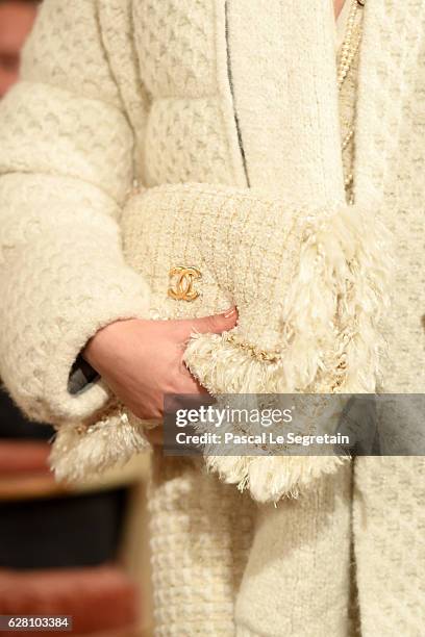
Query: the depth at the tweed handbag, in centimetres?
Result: Roughly 112.1 centimeters
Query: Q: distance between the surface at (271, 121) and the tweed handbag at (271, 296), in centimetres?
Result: Roughly 18.0 centimeters
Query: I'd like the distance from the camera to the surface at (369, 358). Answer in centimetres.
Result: Roughly 111.2 centimeters
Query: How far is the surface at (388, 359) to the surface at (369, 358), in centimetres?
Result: Roughly 7.4 centimeters
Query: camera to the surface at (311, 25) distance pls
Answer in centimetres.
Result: Roughly 114.6 centimeters
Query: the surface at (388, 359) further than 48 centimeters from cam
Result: Yes
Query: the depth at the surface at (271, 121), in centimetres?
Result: Roughly 117.3 centimeters
